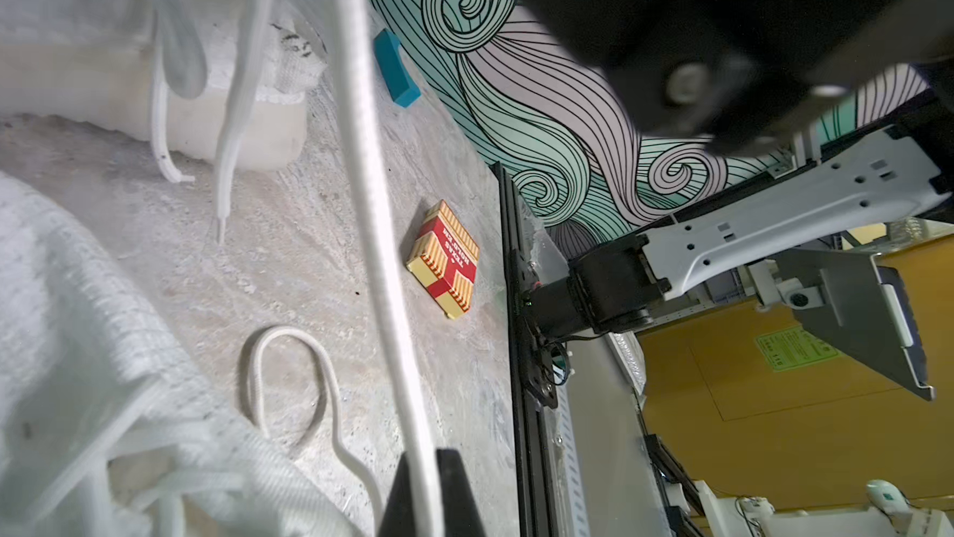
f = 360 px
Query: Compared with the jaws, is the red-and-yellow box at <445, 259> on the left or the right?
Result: right
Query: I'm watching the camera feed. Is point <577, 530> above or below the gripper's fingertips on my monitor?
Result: below
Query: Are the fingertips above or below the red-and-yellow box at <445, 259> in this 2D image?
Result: below
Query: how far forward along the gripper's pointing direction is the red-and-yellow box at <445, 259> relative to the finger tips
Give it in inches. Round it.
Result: 9in
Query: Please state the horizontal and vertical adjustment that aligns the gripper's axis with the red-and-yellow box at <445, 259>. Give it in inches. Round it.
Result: right by 1in, down by 2in
